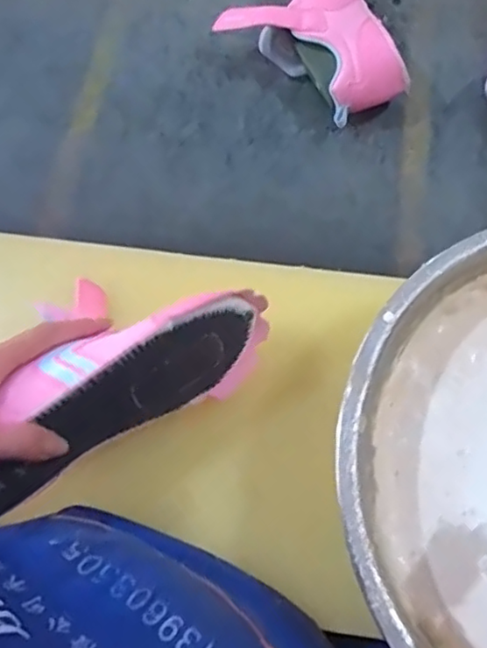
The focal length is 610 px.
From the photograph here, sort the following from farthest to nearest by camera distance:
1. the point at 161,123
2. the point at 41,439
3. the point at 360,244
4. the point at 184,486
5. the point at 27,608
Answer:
the point at 161,123 → the point at 360,244 → the point at 184,486 → the point at 41,439 → the point at 27,608

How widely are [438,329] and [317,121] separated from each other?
289 mm

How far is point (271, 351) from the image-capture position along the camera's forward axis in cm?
50.6

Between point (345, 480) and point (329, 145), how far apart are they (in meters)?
0.363

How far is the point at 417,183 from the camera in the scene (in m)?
0.587

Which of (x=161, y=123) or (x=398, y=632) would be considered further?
(x=161, y=123)

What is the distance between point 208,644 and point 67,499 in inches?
7.24

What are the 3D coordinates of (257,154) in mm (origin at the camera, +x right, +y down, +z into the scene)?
(15, -176, 619)

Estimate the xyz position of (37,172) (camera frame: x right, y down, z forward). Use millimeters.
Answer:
(-213, -160, 647)

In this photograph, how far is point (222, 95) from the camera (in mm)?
647

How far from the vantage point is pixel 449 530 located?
16.39 inches

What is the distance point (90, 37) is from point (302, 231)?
35.4cm

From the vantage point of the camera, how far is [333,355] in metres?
0.505

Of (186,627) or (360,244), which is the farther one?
(360,244)

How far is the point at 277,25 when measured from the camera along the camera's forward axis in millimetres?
599

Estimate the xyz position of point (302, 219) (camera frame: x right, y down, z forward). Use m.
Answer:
(0.058, -0.103, 0.590)

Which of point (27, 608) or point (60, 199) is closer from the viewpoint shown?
point (27, 608)

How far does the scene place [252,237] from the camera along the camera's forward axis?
59.3 centimetres

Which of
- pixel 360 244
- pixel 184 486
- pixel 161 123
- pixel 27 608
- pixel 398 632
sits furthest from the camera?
pixel 161 123

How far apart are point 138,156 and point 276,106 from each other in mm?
156

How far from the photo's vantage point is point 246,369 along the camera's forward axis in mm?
484

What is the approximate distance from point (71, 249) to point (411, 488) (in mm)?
349

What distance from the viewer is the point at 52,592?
1.065ft
